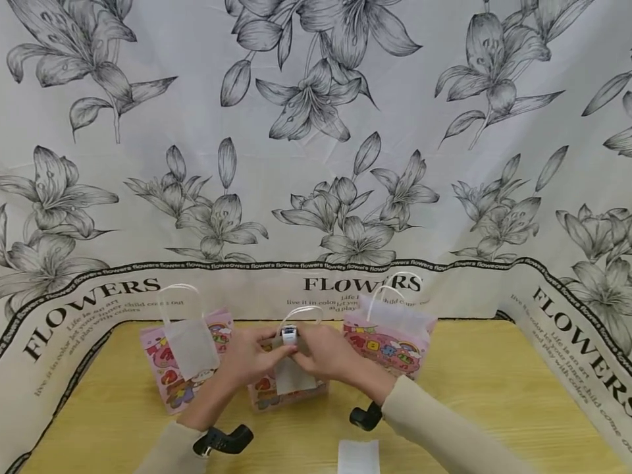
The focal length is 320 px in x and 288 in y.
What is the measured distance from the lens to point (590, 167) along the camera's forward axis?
1.902 feet

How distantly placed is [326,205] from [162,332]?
379 mm

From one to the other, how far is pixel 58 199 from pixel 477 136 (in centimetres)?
73.1

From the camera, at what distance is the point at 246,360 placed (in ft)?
1.532

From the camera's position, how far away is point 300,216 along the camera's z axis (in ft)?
2.082

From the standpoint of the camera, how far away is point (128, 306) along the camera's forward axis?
74.4cm

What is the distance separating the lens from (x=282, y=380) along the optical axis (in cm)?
56.0

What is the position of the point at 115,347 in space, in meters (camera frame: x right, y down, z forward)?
(-0.456, 0.279, 0.729)

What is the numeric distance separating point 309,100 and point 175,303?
1.899ft

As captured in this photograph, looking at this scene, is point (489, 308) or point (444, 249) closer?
point (444, 249)

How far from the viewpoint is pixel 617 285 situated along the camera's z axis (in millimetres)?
554

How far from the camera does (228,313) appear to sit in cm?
56.7

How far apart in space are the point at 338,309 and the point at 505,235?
0.417 metres

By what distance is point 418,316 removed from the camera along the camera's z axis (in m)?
0.563

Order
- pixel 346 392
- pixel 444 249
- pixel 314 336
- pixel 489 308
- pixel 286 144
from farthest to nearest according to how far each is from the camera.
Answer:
pixel 489 308 → pixel 444 249 → pixel 346 392 → pixel 286 144 → pixel 314 336

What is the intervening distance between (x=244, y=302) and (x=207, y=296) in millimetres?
89

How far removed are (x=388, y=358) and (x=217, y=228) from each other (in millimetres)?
420

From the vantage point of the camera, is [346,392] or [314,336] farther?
[346,392]

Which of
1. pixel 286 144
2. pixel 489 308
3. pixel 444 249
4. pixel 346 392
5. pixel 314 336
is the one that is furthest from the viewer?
pixel 489 308

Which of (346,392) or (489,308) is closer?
(346,392)

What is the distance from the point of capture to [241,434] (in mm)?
428

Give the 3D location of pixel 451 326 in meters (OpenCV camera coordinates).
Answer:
(0.347, 0.252, 0.806)

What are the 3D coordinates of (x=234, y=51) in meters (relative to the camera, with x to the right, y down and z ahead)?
(-0.115, -0.291, 0.452)
